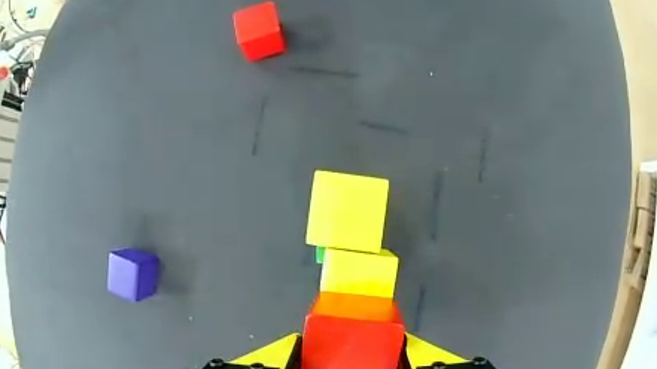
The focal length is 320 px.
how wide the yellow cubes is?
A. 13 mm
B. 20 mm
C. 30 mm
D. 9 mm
C

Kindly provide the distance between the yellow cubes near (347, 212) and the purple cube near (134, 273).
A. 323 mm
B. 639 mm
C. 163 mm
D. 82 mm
C

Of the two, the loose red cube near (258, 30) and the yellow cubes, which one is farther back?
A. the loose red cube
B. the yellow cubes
A

